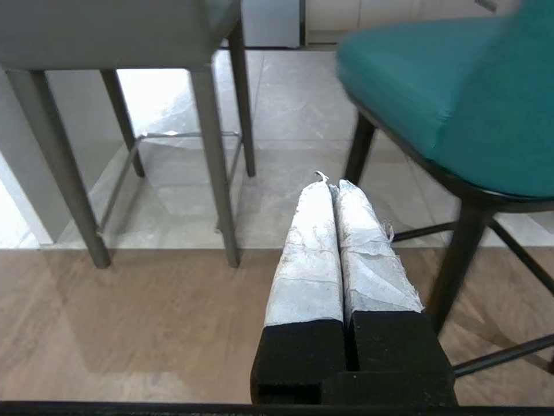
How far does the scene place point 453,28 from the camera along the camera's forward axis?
0.564 m

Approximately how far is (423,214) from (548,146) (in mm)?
886

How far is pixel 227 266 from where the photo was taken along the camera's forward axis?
1026 mm

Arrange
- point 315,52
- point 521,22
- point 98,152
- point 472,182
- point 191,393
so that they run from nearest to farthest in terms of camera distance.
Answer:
1. point 521,22
2. point 472,182
3. point 191,393
4. point 98,152
5. point 315,52

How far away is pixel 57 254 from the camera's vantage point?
3.524ft

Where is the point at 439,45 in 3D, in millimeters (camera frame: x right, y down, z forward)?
(222, -222, 501)

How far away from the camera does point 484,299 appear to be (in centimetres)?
91.3

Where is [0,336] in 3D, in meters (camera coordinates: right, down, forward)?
(-0.633, 0.296, 0.888)

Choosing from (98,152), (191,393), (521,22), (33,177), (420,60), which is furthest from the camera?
(98,152)

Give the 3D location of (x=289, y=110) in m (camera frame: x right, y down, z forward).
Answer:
(0.063, -0.445, 1.724)

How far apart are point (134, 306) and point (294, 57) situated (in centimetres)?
180.6

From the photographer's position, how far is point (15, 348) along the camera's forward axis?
864 mm

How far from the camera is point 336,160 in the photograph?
1408mm

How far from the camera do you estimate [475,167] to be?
35.7 cm

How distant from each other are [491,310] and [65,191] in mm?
1042

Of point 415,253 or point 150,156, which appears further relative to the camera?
point 150,156

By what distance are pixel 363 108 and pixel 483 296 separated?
2.196 ft

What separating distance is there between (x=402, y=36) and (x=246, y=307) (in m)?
0.678

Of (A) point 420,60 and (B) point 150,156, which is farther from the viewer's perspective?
(B) point 150,156

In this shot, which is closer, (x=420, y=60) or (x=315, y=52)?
(x=420, y=60)

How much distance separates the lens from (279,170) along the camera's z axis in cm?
136.1

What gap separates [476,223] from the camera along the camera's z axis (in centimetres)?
42.3

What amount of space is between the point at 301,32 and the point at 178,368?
2.133m
